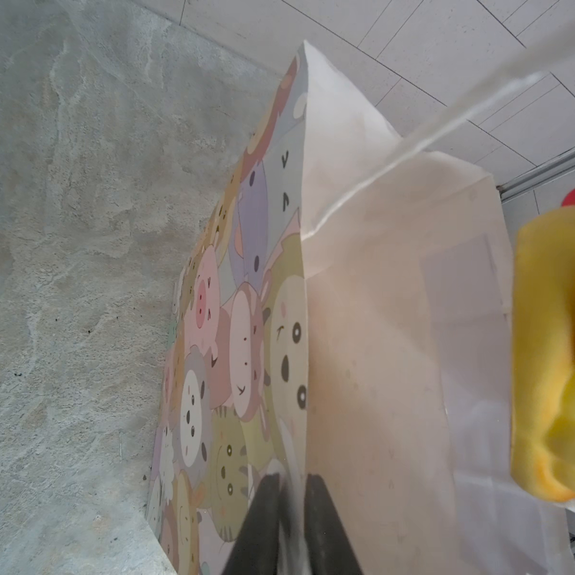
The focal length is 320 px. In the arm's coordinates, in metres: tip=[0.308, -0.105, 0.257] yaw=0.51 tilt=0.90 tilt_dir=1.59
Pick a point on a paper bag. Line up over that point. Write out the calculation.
Paper bag: pixel (304, 350)
Spot straight below the gripper: (287, 488)
Error right in the image ≈ -0.007 m (measured parallel to the ground, though from here the point appears right of the landing spot)
Error up in the image ≈ 0.034 m
Image right, in the arm's axes = (cos(yaw), sin(yaw)) = (cos(0.51), sin(0.51)) = (0.873, 0.488)
Image up, in the arm's axes = (-sin(yaw), cos(yaw)) = (-0.488, 0.873)
Move = error right × image right + error up × image up = -0.007 × (0.873, 0.488) + 0.034 × (-0.488, 0.873) = (-0.023, 0.026) m
Goal = tip + move = (0.308, -0.105) + (-0.023, 0.026) = (0.285, -0.079) m
Distance to move = √((-0.023)² + 0.026²) = 0.035 m
Lined up before the move (within 0.02 m)? 0.035 ≥ 0.02, so no
